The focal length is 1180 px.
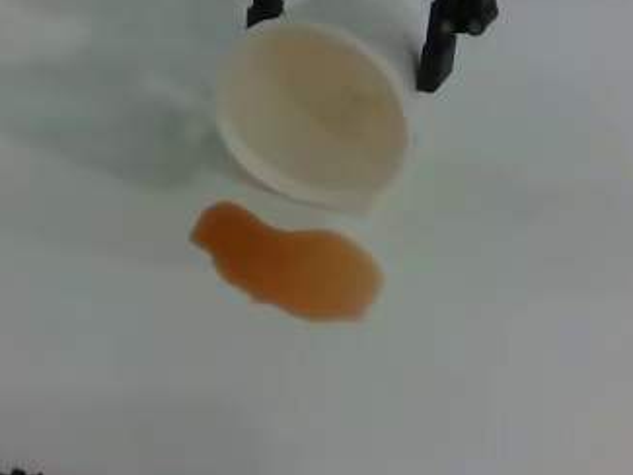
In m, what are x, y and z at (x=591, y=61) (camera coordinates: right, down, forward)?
(0.119, -0.078, 0.533)

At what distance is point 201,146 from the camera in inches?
17.92

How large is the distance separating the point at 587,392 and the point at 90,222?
0.175 metres

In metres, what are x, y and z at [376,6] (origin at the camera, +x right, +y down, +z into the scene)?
(0.022, -0.084, 0.434)

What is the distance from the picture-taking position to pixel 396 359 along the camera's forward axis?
1.271ft

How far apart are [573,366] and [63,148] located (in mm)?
199

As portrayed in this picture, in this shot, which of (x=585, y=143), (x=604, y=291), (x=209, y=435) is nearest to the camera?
(x=209, y=435)

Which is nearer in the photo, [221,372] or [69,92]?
[221,372]

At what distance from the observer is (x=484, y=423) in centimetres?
37.3

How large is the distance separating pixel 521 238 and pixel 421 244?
3.7cm

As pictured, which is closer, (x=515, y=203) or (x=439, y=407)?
(x=439, y=407)

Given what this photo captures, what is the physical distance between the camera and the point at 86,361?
1.210ft

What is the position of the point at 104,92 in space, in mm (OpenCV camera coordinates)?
(-86, -59, 474)

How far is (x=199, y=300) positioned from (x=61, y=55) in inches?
5.97

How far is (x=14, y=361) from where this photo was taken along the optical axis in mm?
365

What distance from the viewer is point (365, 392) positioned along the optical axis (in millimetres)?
376

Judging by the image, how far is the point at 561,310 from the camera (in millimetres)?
414

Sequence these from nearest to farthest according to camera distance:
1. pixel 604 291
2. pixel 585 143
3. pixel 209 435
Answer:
1. pixel 209 435
2. pixel 604 291
3. pixel 585 143

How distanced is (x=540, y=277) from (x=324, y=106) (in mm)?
99

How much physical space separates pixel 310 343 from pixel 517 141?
0.478 ft

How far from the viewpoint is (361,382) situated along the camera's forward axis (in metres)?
0.378

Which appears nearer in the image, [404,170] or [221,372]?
[221,372]

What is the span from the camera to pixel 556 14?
56.0 centimetres
